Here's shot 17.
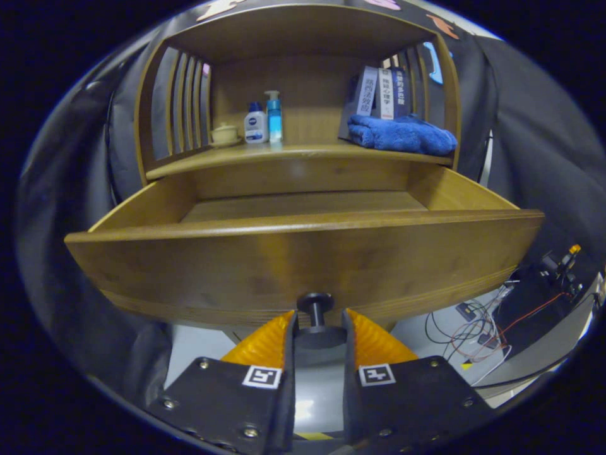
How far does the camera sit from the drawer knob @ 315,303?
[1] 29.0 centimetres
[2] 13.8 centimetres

2

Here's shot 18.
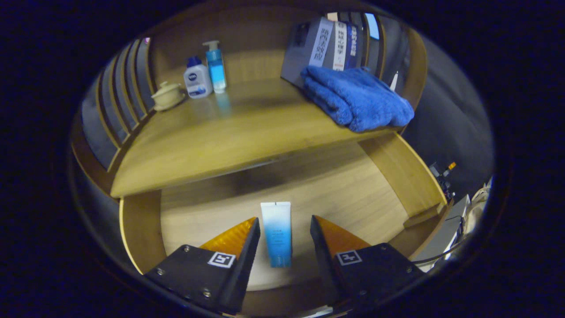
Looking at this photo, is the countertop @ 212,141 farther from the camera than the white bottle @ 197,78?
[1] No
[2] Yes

1

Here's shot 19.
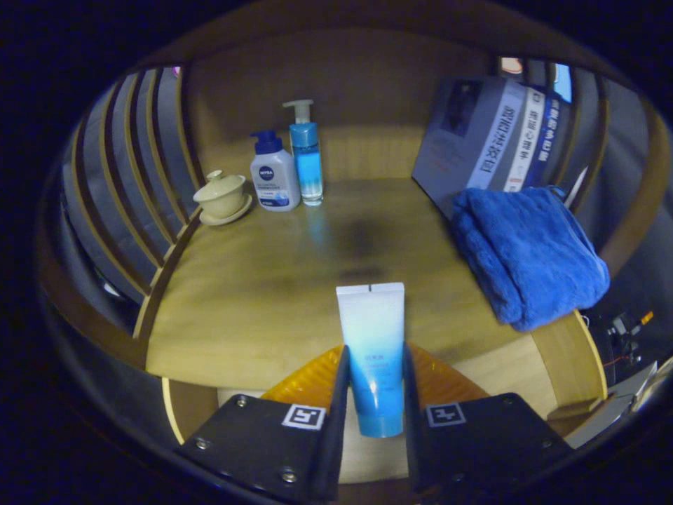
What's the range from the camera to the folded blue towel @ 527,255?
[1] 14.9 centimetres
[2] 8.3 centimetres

1

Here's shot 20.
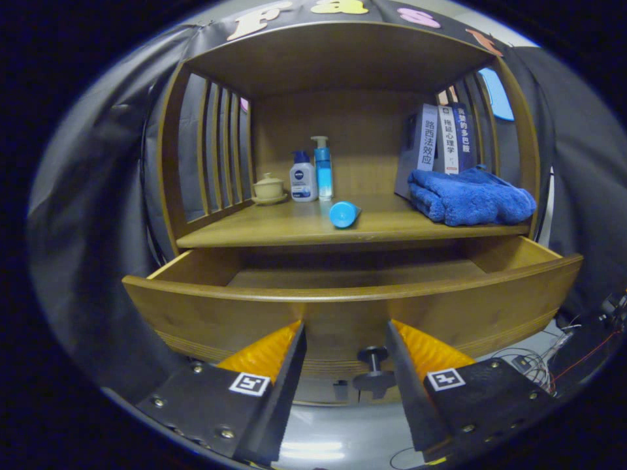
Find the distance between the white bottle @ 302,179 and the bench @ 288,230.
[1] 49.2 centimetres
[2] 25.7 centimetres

2

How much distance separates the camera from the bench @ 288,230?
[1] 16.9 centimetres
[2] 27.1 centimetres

2

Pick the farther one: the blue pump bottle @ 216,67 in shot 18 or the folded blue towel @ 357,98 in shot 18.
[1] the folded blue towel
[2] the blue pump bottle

2

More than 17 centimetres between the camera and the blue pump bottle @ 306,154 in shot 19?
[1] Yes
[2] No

1

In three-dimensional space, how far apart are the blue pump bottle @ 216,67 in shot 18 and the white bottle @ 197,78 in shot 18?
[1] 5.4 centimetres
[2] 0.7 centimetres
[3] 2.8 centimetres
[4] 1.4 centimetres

1

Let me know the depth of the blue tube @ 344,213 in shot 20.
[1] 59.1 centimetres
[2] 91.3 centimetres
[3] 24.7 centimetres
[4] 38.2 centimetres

3

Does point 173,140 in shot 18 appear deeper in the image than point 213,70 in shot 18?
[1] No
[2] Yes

1

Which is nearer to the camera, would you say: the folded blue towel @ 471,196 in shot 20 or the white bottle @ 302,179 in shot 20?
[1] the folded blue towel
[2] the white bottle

1

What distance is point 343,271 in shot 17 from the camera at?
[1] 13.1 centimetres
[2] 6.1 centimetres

1

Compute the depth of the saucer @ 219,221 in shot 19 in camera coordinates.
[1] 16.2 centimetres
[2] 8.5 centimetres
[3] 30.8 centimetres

3

